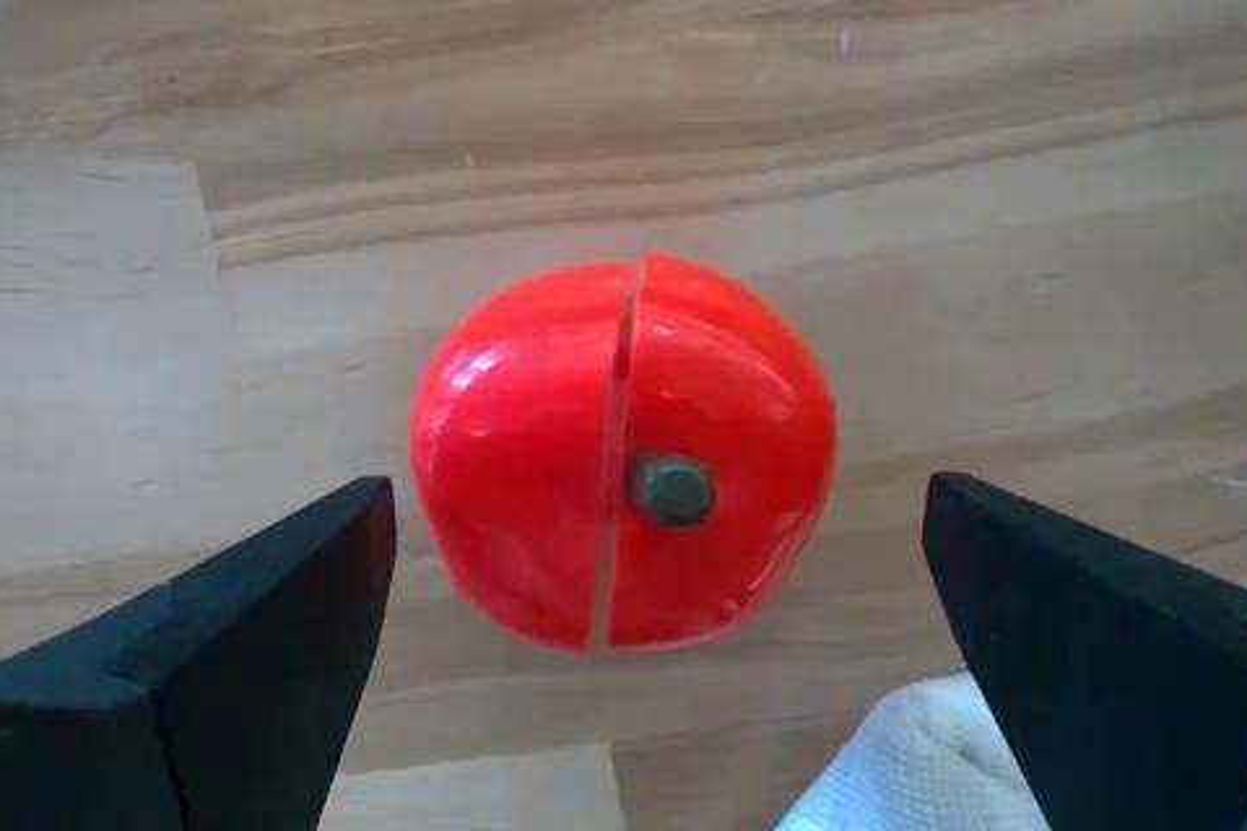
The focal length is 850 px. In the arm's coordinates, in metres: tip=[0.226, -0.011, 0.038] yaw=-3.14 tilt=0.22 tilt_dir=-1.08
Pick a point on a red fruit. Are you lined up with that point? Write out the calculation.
Red fruit: at (622, 458)
Spot straight below the gripper: (665, 510)
Offset right in the image ≈ -0.005 m
Offset up in the image ≈ 0.008 m
Image right, in the arm's axes = (cos(yaw), sin(yaw)) = (cos(-3.14), sin(-3.14)) = (-1.000, -0.002)
Image up, in the arm's axes = (-sin(yaw), cos(yaw)) = (0.002, -1.000)
Move = offset right · image right + offset up · image up = -0.005 · (-1.000, -0.002) + 0.008 · (0.002, -1.000) = (0.005, -0.008) m
Target = tip + move = (0.226, -0.011) + (0.005, -0.008) = (0.231, -0.019) m
Distance to move = √(0.005² + (-0.008)²) = 0.009 m
Lined up (within 0.02 m)? 0.009 < 0.02, so yes
